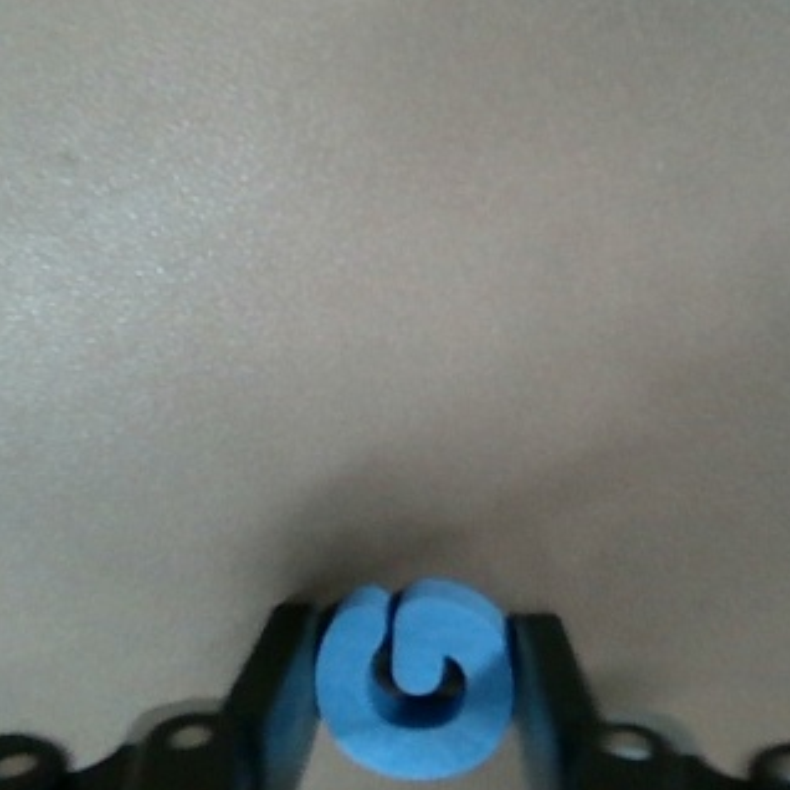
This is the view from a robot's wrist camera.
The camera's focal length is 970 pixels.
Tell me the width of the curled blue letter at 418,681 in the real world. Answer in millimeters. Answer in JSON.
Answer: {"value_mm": 30}
